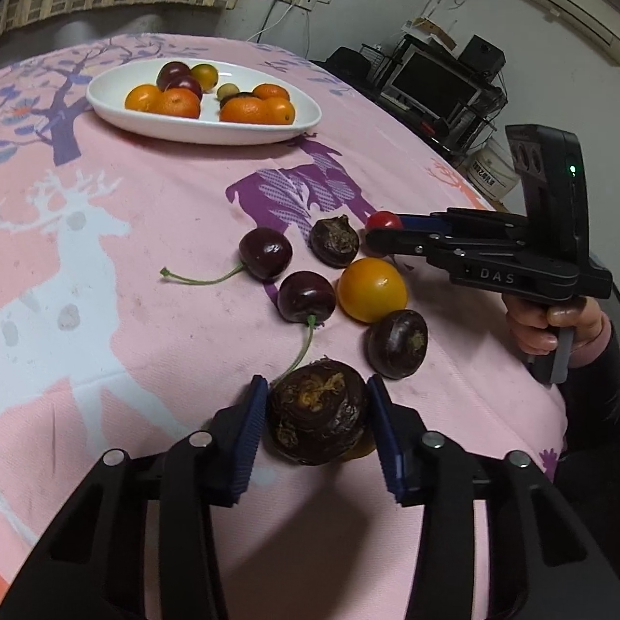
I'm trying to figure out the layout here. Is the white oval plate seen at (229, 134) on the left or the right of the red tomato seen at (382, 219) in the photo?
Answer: left
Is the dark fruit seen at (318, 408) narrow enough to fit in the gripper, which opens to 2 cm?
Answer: no
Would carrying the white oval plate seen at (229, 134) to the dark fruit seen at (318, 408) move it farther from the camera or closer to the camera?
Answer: closer
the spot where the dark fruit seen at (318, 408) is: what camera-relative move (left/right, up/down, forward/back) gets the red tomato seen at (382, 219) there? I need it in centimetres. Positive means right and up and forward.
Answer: -4.8, -10.2, -10.5
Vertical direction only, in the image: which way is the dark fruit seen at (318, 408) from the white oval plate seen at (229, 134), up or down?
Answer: down
